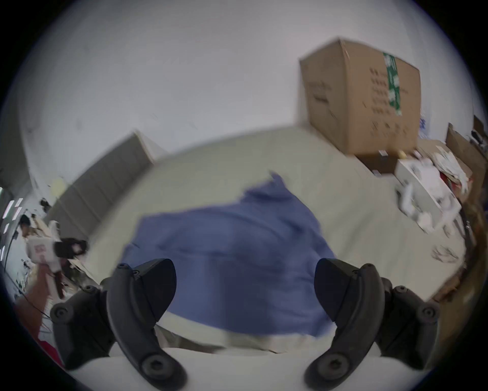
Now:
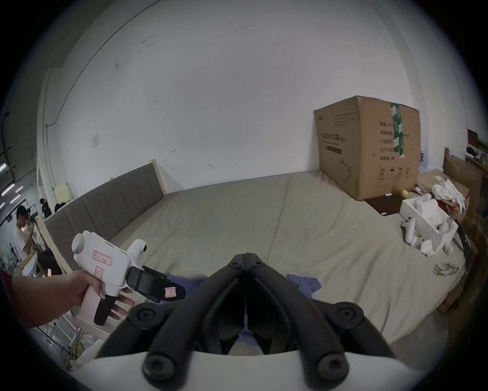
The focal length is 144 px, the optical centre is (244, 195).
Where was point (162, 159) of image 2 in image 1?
[144, 127]
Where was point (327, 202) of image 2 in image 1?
[312, 155]
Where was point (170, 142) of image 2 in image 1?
[150, 109]
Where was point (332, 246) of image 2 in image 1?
[310, 202]
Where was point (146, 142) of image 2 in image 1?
[127, 114]
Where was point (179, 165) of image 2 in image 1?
[162, 130]
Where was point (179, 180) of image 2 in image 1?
[164, 145]
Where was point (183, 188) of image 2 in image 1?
[169, 153]
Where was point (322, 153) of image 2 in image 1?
[310, 106]
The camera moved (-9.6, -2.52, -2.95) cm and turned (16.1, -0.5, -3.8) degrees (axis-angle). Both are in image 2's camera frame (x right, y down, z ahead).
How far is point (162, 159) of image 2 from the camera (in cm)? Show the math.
Same point in image 1: (144, 127)
Lens distortion: too large to triangulate
Depth ≈ 124.5 cm
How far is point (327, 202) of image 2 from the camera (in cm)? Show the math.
Same point in image 1: (312, 155)
Lens distortion: too large to triangulate
Depth ≈ 62.3 cm
